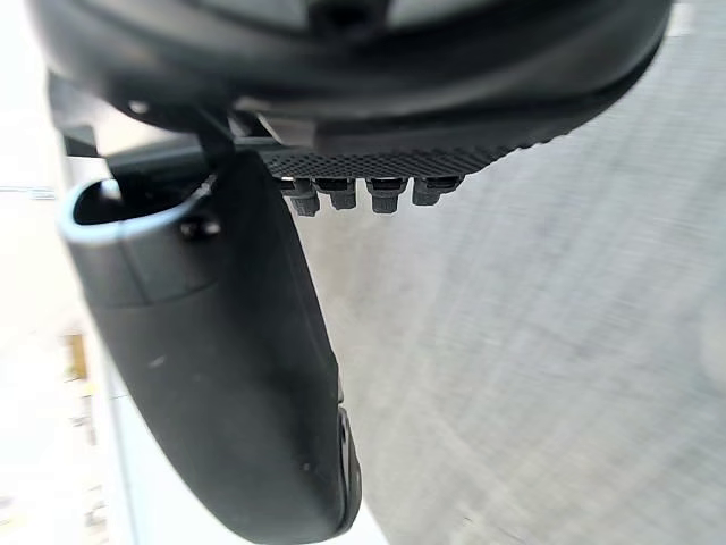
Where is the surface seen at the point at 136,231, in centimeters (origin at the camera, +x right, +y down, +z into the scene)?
(-3.1, -0.6, 4.6)

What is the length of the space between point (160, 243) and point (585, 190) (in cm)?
71.6

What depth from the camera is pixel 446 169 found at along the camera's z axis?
0.307 feet

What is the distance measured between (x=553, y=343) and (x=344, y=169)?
0.72 m

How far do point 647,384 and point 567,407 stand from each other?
0.506ft

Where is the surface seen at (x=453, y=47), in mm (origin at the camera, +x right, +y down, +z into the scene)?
(12, -31, 46)

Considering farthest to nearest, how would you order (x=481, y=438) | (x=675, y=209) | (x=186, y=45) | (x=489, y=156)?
(x=481, y=438) → (x=675, y=209) → (x=489, y=156) → (x=186, y=45)

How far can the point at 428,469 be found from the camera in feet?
3.43

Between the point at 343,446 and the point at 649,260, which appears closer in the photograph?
the point at 343,446

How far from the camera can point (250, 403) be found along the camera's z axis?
60 mm

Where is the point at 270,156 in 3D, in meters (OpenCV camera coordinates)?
(-0.021, -0.027, 0.075)

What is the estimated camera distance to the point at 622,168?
56.1cm

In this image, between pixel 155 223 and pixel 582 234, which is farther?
pixel 582 234

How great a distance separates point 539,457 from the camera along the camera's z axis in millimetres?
741

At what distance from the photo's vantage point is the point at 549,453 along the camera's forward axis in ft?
2.37

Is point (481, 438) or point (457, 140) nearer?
point (457, 140)

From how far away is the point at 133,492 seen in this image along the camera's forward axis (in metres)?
1.09

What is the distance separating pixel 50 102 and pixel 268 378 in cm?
5.7

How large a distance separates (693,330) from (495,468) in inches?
21.25

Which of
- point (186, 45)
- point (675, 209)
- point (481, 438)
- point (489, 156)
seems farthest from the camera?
point (481, 438)

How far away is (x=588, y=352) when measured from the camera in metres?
0.64

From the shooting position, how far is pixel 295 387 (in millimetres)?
64

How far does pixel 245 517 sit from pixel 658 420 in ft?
2.38
